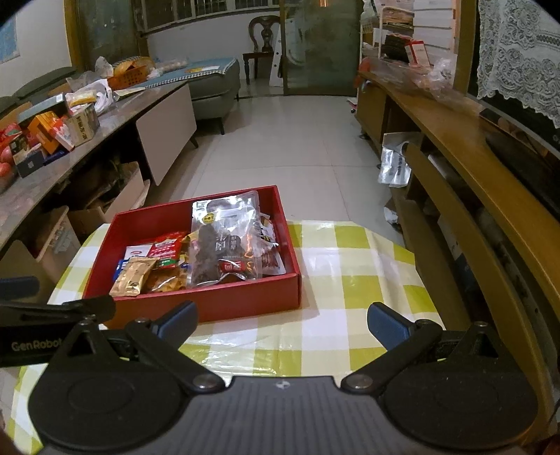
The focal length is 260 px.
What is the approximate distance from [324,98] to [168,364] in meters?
2.407

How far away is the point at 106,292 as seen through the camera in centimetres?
31.7

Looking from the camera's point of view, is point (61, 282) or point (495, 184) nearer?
point (495, 184)

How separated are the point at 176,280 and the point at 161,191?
2.867 feet

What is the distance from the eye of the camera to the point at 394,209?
2.884ft

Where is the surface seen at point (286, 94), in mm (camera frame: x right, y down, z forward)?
(38, -1377, 2125)

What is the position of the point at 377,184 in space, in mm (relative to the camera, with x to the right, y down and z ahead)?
(394, -246, 1014)

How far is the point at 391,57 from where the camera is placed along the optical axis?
1.003 metres

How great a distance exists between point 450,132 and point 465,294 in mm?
374

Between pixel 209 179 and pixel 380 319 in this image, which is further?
pixel 209 179

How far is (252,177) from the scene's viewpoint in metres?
1.080

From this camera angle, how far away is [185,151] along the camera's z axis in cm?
132.2

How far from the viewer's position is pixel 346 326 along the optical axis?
304 mm

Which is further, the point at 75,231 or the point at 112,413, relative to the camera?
the point at 75,231

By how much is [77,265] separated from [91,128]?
1.443ft

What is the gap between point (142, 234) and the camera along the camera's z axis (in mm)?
421

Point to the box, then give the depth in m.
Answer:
[245,301], 0.297 m

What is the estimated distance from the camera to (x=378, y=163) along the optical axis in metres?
1.144
